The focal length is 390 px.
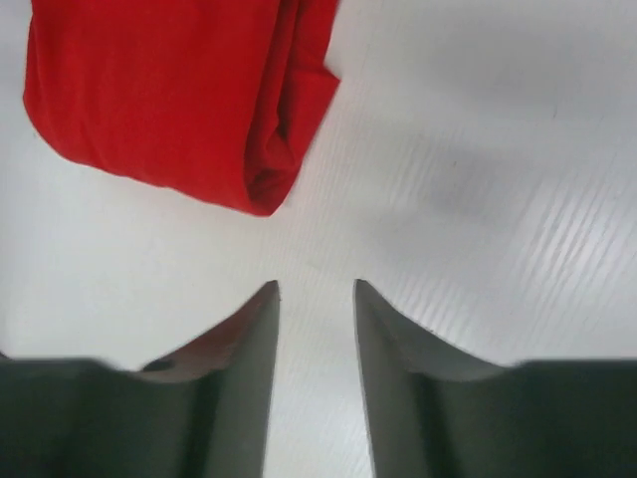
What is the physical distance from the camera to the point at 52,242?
1.207 feet

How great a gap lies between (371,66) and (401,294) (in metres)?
0.136

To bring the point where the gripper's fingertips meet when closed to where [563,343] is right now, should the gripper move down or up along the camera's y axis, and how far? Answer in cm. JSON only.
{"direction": "down", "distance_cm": 3.9}

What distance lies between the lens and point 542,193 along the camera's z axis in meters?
0.208

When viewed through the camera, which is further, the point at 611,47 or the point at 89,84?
the point at 89,84

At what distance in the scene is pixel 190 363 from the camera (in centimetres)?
7.4

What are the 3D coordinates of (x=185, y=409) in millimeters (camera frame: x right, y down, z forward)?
(-17, 22, 50)

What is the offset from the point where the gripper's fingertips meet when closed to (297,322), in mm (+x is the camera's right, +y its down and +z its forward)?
(-16, 41, 125)

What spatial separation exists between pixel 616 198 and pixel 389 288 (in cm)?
12.6

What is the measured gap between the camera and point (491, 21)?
205 millimetres

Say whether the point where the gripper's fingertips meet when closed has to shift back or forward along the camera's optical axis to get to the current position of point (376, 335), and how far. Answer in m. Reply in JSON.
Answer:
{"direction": "back", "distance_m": 0.052}

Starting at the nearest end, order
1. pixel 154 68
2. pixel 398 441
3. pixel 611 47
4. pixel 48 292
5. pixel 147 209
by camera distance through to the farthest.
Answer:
pixel 398 441, pixel 611 47, pixel 154 68, pixel 147 209, pixel 48 292

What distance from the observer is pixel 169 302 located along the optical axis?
12.59 inches

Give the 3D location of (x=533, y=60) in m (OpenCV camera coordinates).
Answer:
(0.109, -0.091, 0.201)

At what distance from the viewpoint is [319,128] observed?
0.244 meters

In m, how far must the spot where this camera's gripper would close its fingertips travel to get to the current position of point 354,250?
0.102

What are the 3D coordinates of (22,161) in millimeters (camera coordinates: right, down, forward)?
(-279, -71, 363)

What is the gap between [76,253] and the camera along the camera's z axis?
0.357 meters

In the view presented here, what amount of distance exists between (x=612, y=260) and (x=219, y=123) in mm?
217

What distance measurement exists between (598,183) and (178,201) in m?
0.268

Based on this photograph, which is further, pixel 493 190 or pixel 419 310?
pixel 419 310

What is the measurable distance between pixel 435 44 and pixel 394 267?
128 mm

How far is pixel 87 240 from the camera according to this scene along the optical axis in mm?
347

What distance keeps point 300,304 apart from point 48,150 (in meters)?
0.270

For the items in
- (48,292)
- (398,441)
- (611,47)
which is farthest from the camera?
(48,292)

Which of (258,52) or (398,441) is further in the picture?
(258,52)

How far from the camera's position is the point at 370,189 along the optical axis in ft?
0.780
